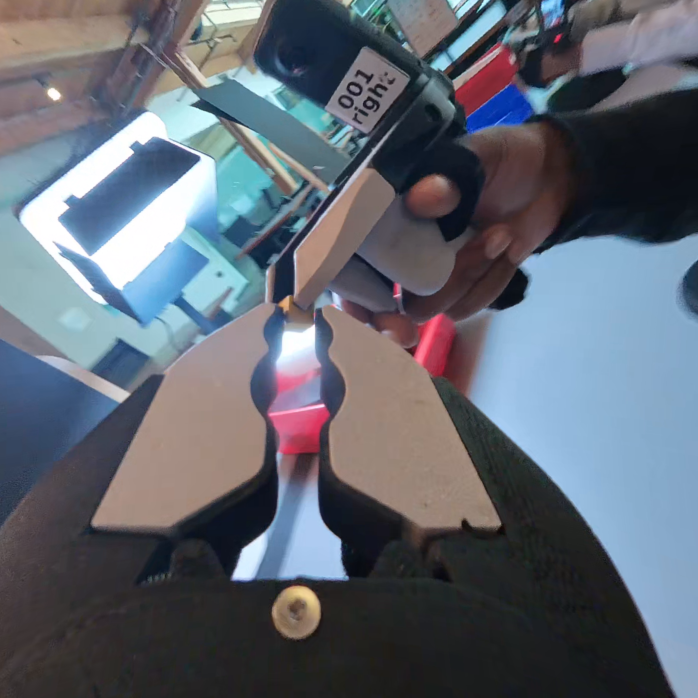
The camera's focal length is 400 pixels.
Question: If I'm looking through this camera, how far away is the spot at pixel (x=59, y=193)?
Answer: It's 40.7cm away.

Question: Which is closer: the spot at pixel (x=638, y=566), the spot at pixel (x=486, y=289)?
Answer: The spot at pixel (x=486, y=289) is closer to the camera.

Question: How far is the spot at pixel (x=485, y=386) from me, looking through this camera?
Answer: I'd estimate 44.9cm.

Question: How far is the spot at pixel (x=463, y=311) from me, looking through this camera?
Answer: 22.5cm from the camera.

